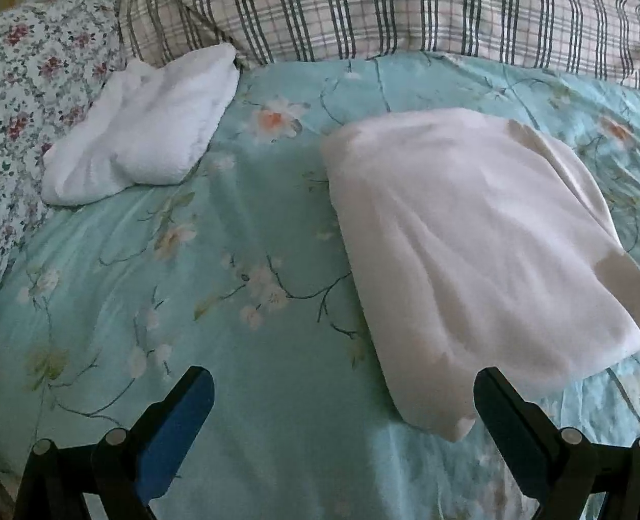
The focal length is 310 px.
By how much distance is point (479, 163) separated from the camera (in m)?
0.231

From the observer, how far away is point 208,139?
0.441m

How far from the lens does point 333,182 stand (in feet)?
0.833

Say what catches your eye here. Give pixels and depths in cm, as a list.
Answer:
- smaller folded white cloth (145, 125): 37.3 cm
- white garment (472, 240): 18.6 cm
- turquoise floral bedspread (197, 293): 26.4 cm

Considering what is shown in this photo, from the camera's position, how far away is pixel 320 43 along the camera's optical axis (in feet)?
1.568

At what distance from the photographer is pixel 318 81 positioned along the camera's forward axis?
0.465m

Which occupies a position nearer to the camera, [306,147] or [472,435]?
[472,435]

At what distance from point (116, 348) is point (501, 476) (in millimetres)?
312

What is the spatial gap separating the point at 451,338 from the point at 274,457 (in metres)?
0.128

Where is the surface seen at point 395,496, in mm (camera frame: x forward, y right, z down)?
(139, 41, 134)

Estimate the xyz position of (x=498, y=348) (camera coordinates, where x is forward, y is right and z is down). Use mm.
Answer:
(144, 95, 46)

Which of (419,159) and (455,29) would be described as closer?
(419,159)

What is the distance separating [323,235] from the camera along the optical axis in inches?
11.05

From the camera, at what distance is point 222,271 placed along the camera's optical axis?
275 mm

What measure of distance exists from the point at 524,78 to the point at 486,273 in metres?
0.482

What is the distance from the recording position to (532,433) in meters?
0.061

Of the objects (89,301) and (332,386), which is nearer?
(332,386)

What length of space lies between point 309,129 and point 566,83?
1.577 ft
